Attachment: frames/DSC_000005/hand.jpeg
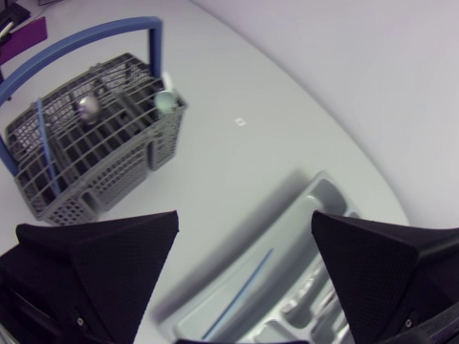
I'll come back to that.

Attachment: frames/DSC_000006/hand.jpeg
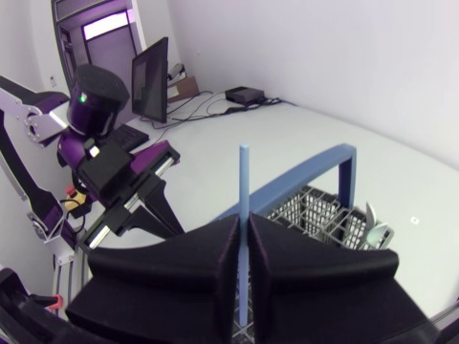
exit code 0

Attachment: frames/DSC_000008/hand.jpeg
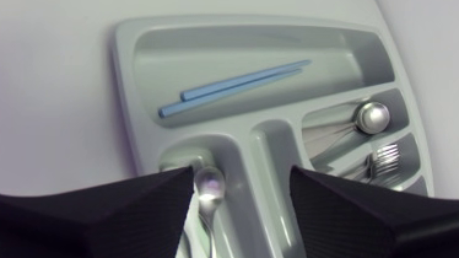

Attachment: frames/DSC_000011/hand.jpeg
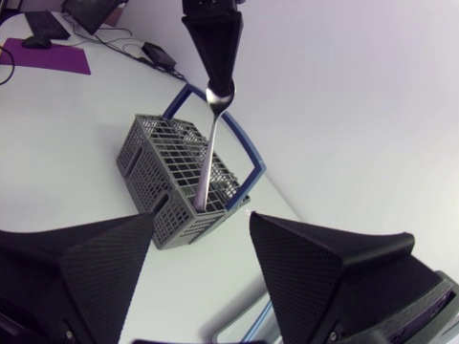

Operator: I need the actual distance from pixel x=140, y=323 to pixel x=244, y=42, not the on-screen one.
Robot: 41.1 inches.
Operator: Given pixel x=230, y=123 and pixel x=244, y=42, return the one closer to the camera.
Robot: Pixel x=230, y=123.
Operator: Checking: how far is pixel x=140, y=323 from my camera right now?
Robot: 8.9 inches.
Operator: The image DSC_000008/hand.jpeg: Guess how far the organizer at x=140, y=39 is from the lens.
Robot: 7.1 inches.
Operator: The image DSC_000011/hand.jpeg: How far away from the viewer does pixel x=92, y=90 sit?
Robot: 19.9 inches.
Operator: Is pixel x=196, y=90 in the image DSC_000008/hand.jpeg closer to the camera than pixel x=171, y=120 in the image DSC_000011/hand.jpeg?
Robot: Yes.
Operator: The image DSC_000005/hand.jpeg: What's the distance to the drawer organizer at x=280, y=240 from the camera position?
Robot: 13.2 inches.
